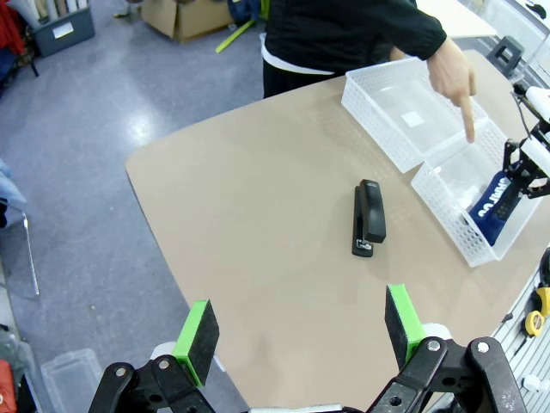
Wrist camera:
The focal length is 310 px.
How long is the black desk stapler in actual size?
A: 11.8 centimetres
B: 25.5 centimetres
A
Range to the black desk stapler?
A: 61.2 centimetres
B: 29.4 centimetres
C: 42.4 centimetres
C
